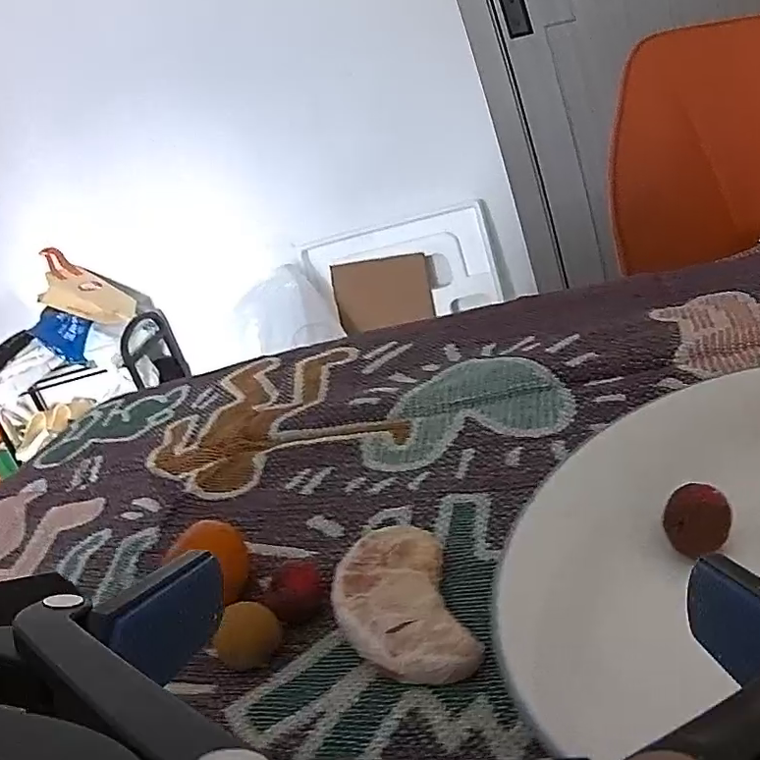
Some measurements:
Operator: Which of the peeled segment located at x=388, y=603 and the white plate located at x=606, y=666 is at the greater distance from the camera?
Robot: The peeled segment.
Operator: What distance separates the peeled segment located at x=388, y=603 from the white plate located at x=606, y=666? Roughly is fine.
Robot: I get 9 cm.
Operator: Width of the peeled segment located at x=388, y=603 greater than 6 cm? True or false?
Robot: false
